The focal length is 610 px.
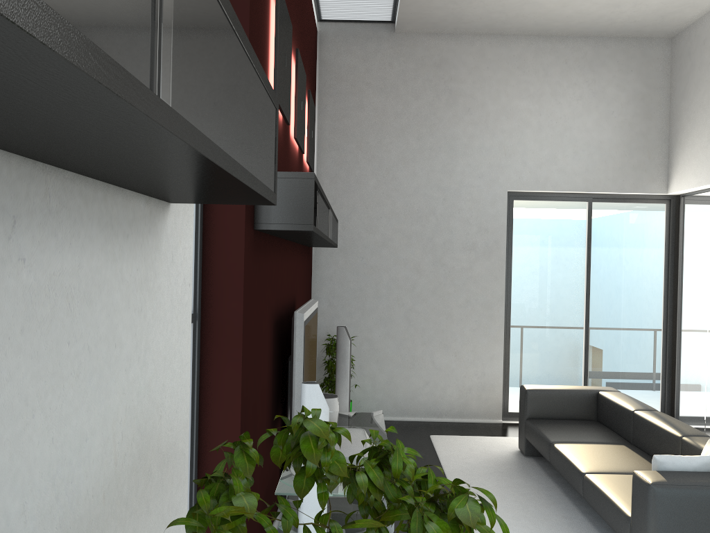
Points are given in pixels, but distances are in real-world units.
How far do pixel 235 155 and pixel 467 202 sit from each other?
6.19m

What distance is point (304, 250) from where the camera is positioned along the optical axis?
6.13m

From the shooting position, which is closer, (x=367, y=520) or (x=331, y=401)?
(x=367, y=520)

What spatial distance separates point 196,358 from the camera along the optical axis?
113 inches

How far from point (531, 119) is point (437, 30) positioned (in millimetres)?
1486

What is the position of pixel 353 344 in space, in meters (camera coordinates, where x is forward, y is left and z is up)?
(7.17, 0.02, -0.91)

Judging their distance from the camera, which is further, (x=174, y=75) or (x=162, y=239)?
(x=162, y=239)

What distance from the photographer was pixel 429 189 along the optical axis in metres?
7.15

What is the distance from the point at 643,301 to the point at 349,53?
4513mm

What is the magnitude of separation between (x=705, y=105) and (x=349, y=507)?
17.7 ft

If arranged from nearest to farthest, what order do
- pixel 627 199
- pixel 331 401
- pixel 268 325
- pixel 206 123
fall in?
pixel 206 123 < pixel 268 325 < pixel 331 401 < pixel 627 199

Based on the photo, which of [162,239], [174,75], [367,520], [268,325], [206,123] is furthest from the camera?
[268,325]

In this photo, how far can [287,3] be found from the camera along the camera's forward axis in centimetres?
432

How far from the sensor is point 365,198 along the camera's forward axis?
23.5 feet

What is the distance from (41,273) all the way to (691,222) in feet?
23.9

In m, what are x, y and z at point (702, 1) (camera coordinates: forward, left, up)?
(6.13, -3.47, 2.64)

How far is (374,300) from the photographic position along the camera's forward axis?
7.16 meters

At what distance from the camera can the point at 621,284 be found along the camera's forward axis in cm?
727

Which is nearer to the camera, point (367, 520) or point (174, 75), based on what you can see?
point (174, 75)

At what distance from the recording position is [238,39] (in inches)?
46.5

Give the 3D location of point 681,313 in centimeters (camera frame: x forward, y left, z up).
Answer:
(708, -376, -54)

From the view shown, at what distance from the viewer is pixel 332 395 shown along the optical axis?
595 cm

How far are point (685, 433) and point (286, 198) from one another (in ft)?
10.9
